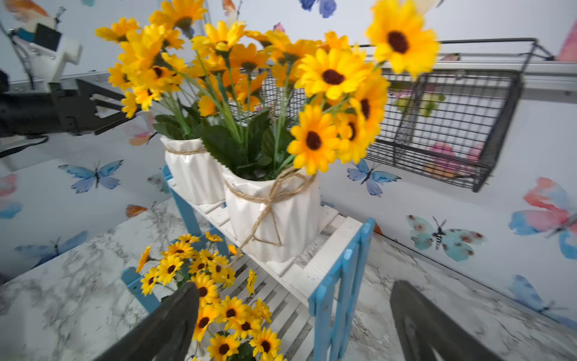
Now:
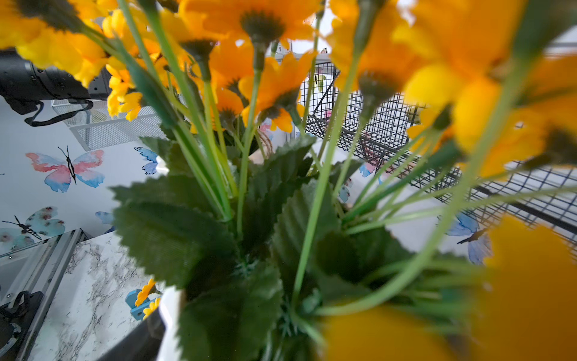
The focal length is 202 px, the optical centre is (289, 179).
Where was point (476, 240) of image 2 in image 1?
[369, 178]
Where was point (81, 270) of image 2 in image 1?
[19, 308]
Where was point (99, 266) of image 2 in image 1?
[43, 297]
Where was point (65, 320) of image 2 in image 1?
[20, 354]
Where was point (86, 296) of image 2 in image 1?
[40, 326]
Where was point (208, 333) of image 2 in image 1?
moved
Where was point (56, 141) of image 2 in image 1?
out of view
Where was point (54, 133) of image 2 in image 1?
out of view
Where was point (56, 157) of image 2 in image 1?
out of view
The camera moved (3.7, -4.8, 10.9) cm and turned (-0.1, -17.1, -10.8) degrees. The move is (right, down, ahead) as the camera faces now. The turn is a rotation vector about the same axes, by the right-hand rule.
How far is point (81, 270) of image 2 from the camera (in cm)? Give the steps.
In image 1: (19, 308)
Lens distortion: small, but non-square pixels can throw off triangulation
Depth ≈ 49.7 cm
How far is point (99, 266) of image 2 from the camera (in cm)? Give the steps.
In image 1: (43, 297)
Lens distortion: small, but non-square pixels can throw off triangulation
Depth ≈ 50.6 cm
